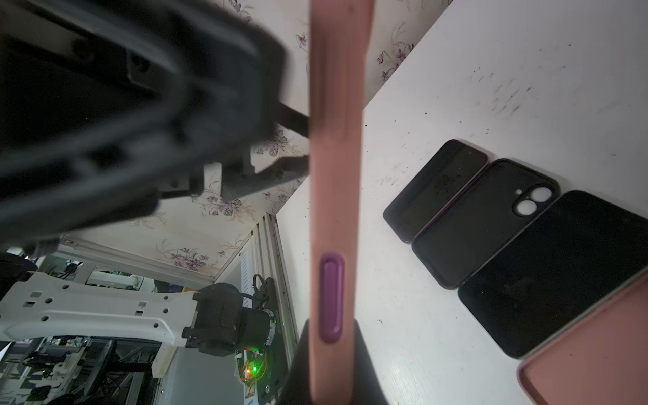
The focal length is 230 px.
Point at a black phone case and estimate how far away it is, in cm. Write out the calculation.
Position in the image: (476, 226)
Endpoints: (463, 195), (506, 242)
Size in the image = √((506 - 463)² + (242 - 195)²) = 64 px
Physical size ≈ 6.8 cm
Distance = focal length × physical size / size in the image = 230 × 6.8 / 64 = 24.4 cm
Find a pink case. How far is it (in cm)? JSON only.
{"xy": [590, 369], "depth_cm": 16.8}
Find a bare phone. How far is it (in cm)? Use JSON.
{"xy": [457, 163], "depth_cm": 30.8}
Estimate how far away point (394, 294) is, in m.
0.300
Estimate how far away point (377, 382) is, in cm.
6.3
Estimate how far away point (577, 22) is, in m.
0.286
